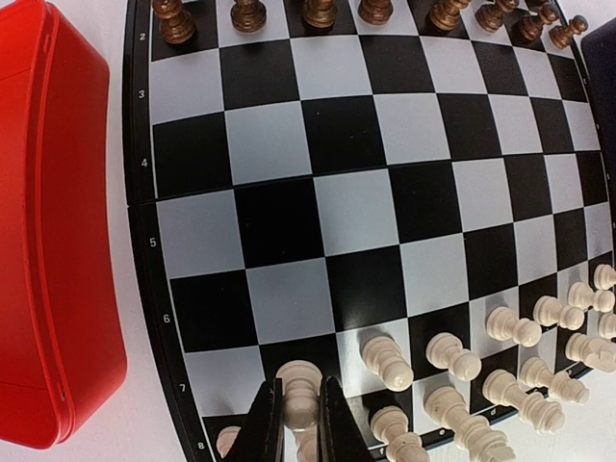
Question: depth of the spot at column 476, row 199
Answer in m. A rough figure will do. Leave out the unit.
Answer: 0.13

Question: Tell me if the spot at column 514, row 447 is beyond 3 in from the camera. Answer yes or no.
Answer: yes

